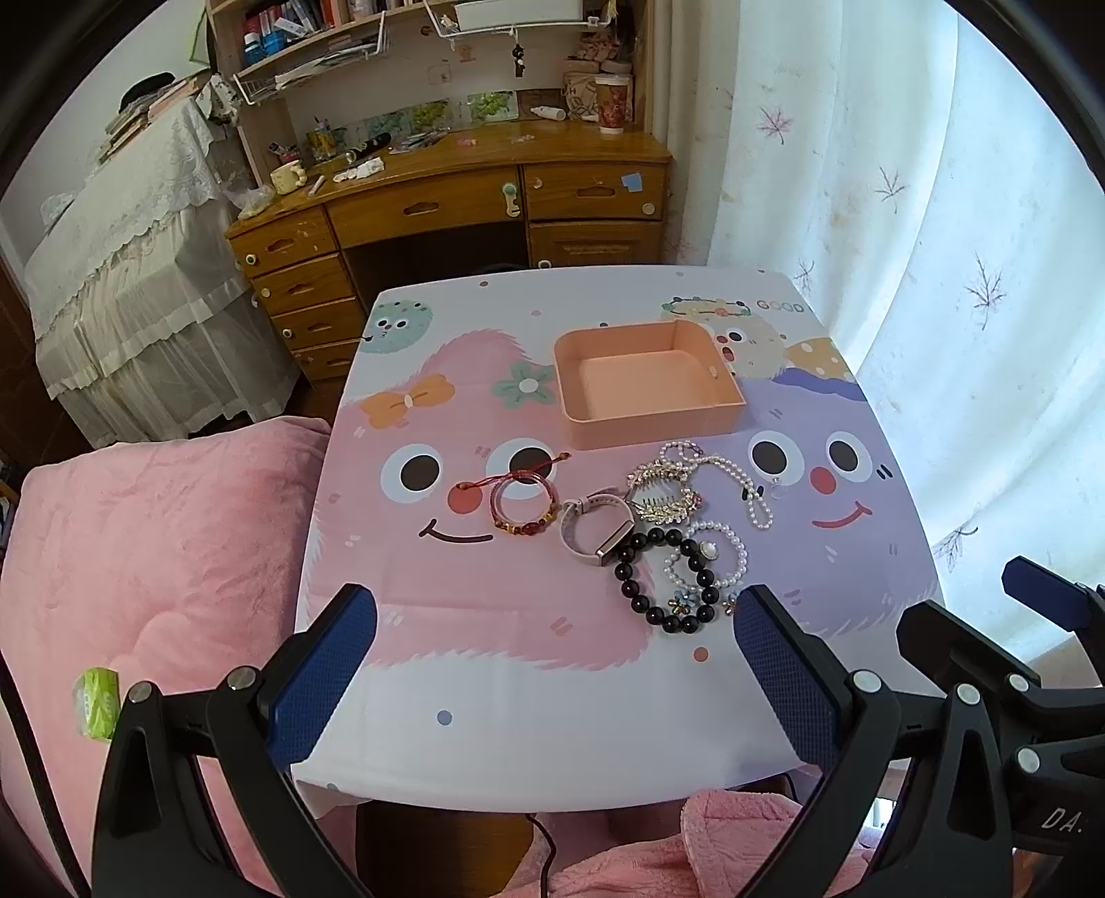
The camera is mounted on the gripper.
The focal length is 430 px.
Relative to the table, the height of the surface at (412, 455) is 0.000 m.
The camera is 0.350 m above the table.
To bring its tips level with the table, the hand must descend 0.221 m.
